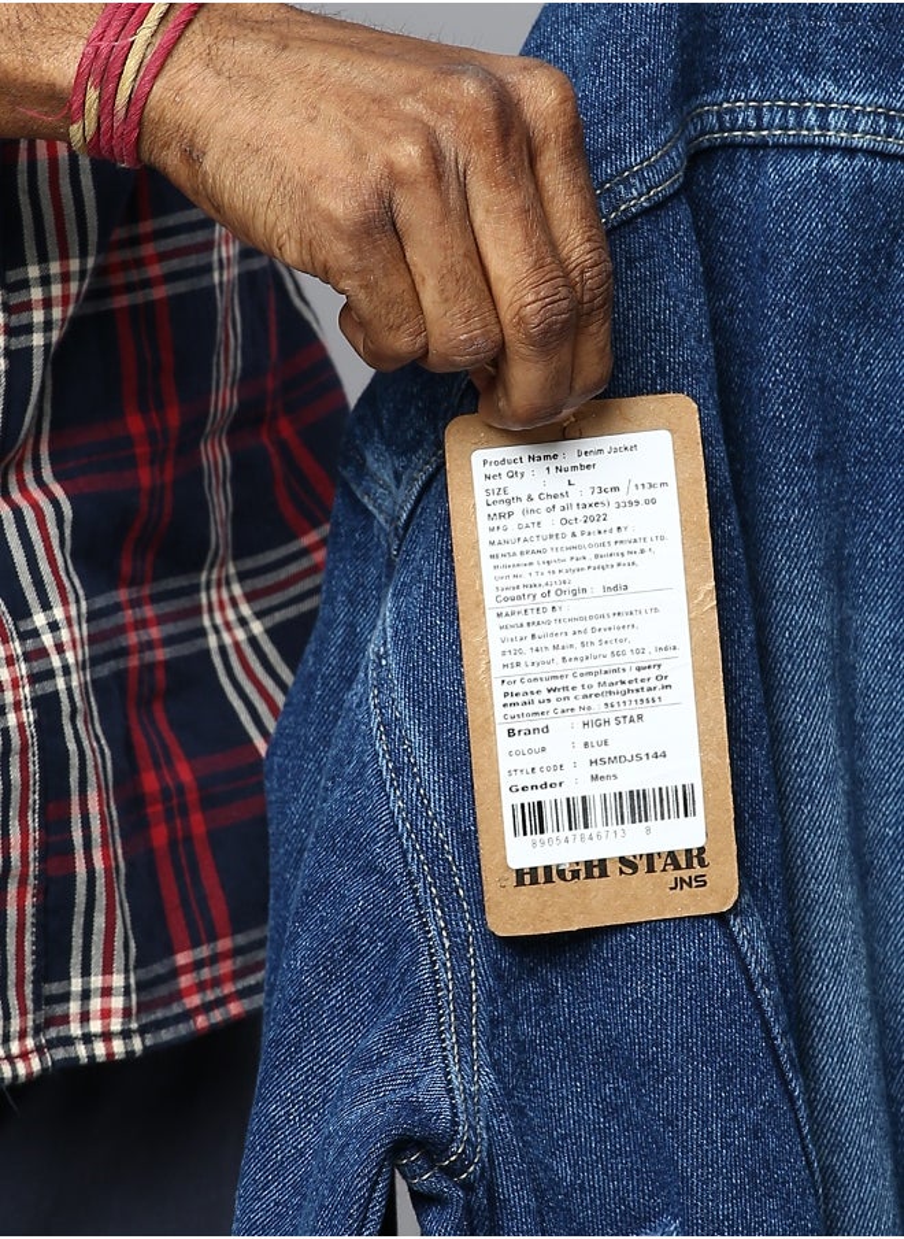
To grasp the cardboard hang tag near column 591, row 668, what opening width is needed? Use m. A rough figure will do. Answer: Around 0.06m
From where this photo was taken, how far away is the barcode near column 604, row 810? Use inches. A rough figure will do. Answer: Around 18in
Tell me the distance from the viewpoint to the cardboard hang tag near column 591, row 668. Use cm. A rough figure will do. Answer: Around 44cm
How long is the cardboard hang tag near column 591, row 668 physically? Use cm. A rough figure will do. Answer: Around 11cm
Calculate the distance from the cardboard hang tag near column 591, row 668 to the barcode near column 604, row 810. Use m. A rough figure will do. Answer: Around 0.03m
